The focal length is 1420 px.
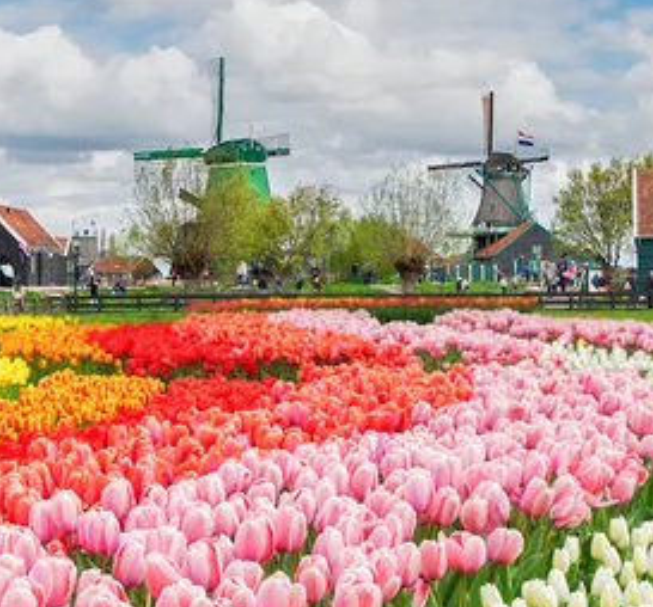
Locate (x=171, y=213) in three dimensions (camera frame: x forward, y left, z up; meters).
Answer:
(74.51, 8.15, 4.69)

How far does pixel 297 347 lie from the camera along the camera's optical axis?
13.2 meters

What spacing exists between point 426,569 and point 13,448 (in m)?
3.04

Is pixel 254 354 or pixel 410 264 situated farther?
pixel 410 264

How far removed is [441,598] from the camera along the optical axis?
435 cm

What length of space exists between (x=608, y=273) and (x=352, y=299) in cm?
4369

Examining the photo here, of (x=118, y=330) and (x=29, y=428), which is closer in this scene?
(x=29, y=428)

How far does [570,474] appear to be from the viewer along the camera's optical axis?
5.30 metres

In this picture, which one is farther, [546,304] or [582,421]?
[546,304]

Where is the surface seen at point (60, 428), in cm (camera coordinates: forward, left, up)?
(787, 148, -70)

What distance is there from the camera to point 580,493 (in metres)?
4.85

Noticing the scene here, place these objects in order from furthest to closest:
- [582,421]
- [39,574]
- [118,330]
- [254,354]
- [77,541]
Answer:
[118,330], [254,354], [582,421], [77,541], [39,574]

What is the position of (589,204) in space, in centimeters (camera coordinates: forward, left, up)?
(7389, -1350, 508)

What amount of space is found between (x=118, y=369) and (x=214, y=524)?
10031 mm

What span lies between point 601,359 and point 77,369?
17.7ft

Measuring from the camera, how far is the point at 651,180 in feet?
198

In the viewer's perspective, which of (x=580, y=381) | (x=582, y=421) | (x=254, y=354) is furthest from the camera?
(x=254, y=354)

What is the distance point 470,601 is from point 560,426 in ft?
6.94

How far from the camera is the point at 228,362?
12.6 meters

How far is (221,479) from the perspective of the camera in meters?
4.61

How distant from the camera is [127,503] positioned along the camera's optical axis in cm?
446

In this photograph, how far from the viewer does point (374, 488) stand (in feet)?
15.8
